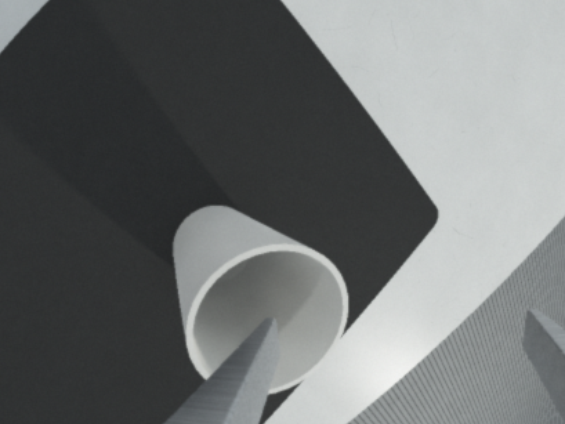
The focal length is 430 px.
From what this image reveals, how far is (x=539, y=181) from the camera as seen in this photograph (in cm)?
41.1

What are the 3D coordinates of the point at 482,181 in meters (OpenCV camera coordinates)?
(0.186, -0.029, 0.372)

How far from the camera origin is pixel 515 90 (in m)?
0.36

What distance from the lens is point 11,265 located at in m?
0.24

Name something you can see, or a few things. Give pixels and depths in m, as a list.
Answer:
- cup [254, 293]: 0.272 m

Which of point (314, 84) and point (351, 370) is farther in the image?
point (351, 370)

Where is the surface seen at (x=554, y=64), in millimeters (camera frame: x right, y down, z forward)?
(282, -159, 373)

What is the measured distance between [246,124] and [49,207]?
135 millimetres

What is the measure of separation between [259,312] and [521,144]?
31.0 centimetres

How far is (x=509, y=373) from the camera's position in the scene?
2.13m

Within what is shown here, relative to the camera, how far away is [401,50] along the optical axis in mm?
300

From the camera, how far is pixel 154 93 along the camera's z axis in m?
0.24

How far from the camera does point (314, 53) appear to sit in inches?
10.81

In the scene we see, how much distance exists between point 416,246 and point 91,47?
0.960 ft

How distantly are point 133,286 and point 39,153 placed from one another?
10.3 cm

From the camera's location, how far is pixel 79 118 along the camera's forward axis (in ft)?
0.76
